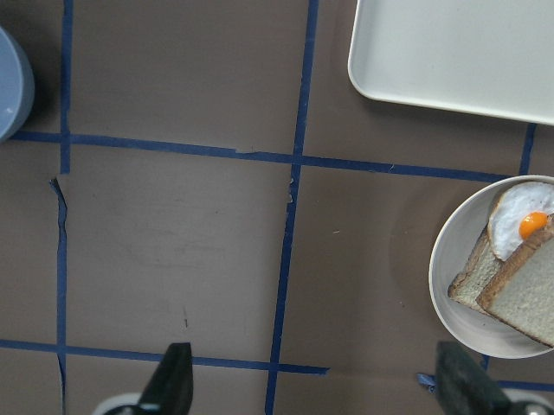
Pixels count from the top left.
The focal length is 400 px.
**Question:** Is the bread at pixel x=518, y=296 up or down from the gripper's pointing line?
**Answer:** down

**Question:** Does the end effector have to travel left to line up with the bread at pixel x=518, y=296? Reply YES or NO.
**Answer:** NO

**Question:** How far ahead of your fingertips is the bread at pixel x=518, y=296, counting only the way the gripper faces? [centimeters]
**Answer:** 24.2cm

